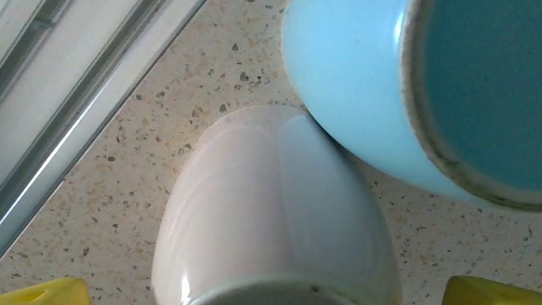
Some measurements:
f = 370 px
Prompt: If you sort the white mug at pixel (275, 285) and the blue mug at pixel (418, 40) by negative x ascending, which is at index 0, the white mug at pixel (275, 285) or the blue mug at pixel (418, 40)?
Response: The blue mug.

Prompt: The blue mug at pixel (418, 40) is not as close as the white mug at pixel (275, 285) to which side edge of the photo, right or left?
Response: Left.

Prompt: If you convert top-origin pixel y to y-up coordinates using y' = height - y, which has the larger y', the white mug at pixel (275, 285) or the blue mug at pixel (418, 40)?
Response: The blue mug.

